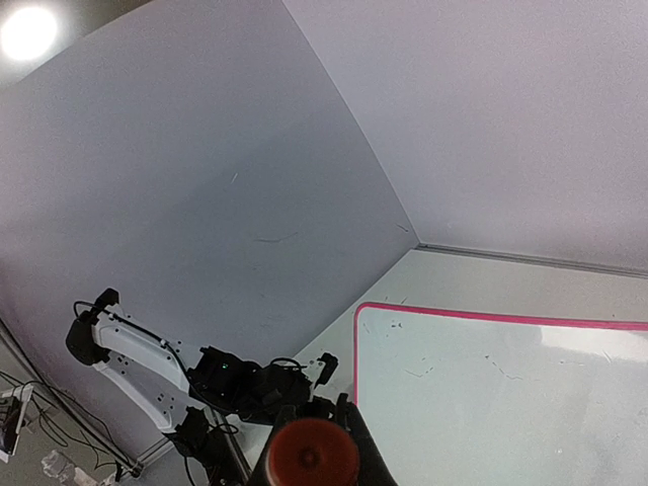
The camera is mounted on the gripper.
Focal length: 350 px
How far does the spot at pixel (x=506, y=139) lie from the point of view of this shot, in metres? 0.588 m
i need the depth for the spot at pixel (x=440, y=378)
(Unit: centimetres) 32.0 cm
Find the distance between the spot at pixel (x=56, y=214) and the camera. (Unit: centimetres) 62.2 cm
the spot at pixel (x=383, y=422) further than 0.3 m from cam yep
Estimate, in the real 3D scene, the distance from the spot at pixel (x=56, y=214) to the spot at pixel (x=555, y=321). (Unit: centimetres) 87.1 cm
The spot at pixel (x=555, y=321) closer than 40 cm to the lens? yep
